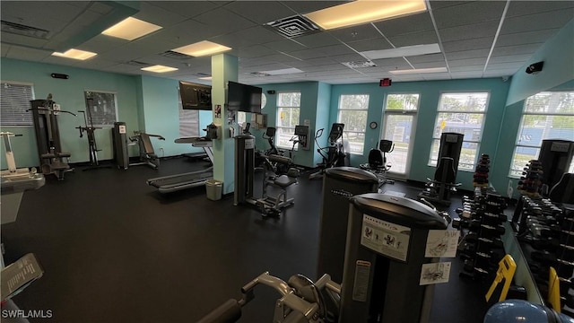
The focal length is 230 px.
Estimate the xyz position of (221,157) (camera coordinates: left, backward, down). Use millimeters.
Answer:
(1305, -4617, -80)

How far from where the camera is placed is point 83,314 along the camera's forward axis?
195 centimetres

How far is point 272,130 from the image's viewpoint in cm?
760

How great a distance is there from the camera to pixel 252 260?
9.04 feet

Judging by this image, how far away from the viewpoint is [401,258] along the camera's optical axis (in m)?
0.82

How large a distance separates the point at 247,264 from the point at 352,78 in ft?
18.5

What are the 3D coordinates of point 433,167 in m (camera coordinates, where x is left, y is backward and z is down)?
(-3.99, -6.35, 0.16)

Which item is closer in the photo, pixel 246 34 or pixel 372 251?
pixel 372 251

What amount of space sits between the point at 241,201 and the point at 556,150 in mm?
4863

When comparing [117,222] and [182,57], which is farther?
[182,57]

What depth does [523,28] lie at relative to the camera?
2672 millimetres

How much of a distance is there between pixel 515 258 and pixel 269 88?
25.6 feet

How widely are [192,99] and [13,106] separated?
17.3 ft

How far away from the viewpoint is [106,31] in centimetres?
355

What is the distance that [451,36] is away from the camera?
3018mm

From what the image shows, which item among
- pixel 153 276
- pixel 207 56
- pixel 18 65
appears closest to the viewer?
pixel 153 276

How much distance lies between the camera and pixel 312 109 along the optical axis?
7430mm

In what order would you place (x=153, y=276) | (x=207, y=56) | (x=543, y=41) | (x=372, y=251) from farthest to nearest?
(x=207, y=56)
(x=543, y=41)
(x=153, y=276)
(x=372, y=251)

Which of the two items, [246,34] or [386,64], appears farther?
[386,64]

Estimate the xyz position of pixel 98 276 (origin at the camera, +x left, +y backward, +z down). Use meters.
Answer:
(1.93, -2.39, 1.18)

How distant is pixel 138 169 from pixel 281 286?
23.8 feet

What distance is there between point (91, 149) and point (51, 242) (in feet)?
15.1

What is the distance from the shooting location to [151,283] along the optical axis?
2.34 m
